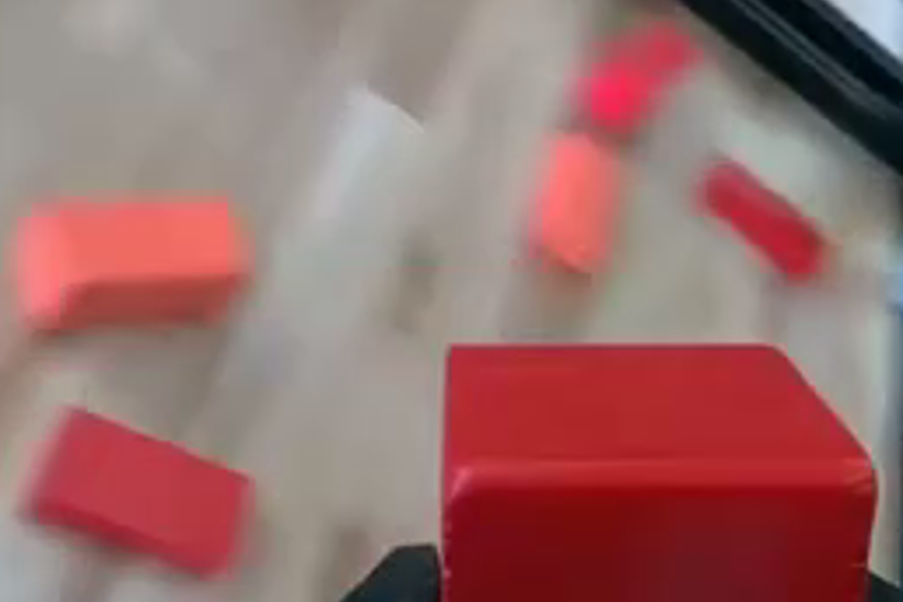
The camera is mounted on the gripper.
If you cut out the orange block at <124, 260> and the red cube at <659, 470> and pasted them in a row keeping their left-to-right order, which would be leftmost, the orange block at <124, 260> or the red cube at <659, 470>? The orange block
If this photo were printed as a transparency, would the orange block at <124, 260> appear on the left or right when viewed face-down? Right
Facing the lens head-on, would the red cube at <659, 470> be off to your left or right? Left
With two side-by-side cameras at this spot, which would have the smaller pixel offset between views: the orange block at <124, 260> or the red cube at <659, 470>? The orange block
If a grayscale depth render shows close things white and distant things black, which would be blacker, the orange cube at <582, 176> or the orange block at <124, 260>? The orange cube
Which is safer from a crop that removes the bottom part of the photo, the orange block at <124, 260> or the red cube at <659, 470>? The orange block
